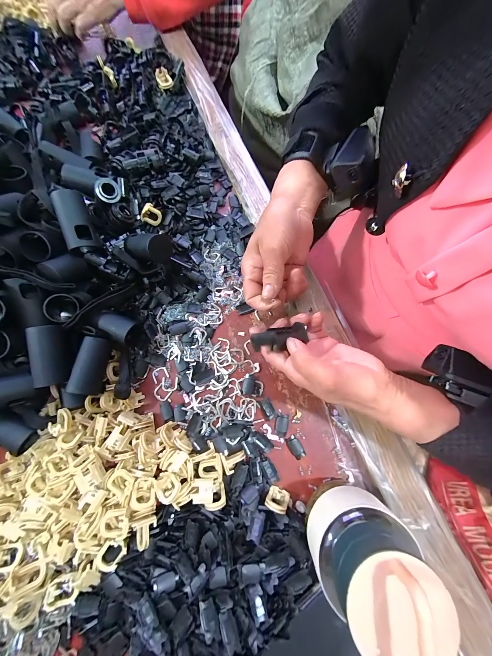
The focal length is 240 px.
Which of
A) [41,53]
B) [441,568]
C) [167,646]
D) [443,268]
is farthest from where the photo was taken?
[41,53]

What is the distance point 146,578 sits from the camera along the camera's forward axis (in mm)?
211

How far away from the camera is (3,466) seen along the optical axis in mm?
259

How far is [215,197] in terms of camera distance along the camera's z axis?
346 millimetres

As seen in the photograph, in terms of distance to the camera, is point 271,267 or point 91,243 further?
point 91,243

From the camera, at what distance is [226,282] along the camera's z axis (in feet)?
1.035

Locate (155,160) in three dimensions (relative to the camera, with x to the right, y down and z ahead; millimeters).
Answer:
(-122, -226, 317)

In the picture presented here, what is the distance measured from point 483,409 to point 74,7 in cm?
77.6

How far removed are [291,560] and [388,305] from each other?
27.5cm

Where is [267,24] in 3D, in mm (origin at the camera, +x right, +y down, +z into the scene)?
(31, -439, 341)

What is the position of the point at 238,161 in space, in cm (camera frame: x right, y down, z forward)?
(-1.1, -24.5, 34.7)

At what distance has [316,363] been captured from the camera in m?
0.192

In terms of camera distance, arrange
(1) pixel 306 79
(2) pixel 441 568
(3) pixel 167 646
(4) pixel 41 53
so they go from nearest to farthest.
(3) pixel 167 646
(2) pixel 441 568
(1) pixel 306 79
(4) pixel 41 53

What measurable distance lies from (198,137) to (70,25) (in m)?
0.315

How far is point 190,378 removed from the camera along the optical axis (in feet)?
0.918

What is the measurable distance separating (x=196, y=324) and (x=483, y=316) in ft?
0.844

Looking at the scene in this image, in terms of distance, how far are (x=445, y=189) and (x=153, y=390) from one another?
31.9cm

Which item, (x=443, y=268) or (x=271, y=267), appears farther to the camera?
(x=271, y=267)

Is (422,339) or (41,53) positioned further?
(41,53)

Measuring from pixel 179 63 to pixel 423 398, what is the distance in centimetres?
59.4

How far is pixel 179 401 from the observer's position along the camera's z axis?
279 millimetres

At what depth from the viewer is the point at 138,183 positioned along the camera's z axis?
31.6 cm

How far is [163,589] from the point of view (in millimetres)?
208
